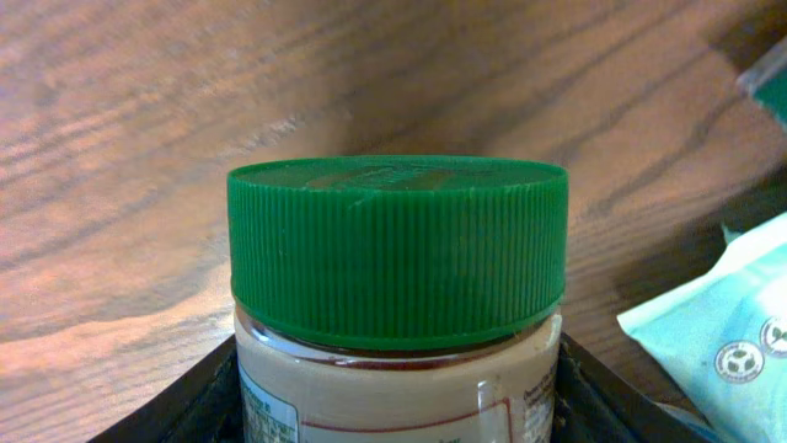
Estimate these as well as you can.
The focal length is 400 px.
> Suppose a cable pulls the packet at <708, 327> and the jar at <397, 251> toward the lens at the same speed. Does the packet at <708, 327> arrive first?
no
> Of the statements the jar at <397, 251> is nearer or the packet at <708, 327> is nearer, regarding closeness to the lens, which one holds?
the jar is nearer
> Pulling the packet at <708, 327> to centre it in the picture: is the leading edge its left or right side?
left
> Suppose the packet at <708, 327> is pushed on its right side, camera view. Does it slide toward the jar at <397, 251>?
yes
